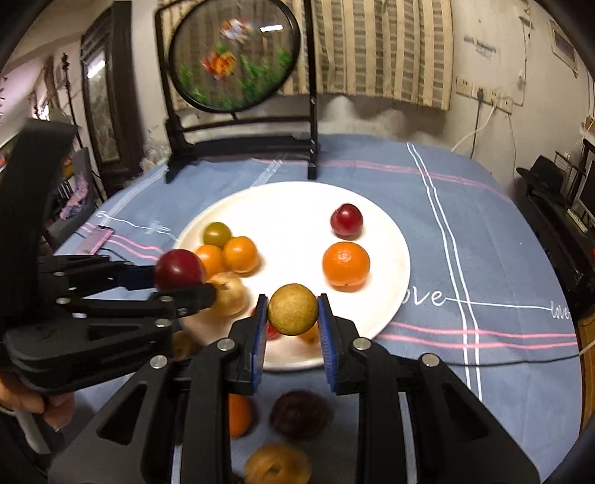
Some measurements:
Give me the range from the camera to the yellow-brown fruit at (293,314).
102 mm
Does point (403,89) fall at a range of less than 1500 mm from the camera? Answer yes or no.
yes
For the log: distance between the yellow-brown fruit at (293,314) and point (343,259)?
105 mm
